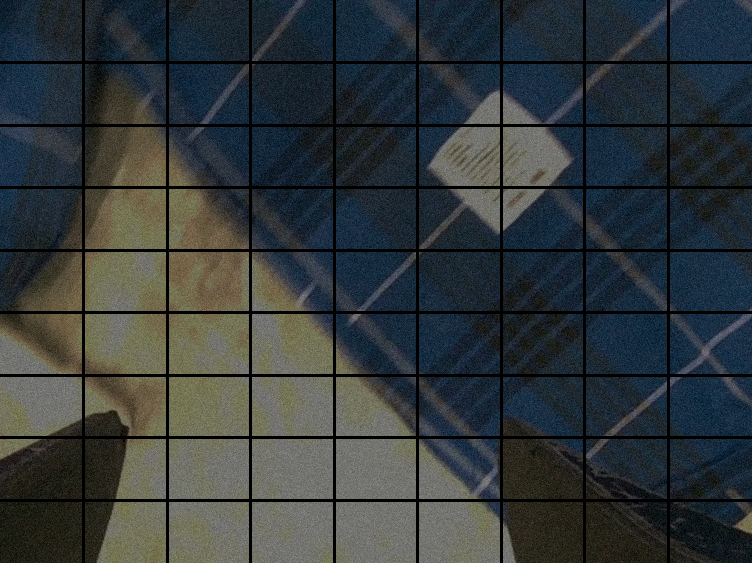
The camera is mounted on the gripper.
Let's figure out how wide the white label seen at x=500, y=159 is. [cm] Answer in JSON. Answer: {"answer_cm": 4.9}
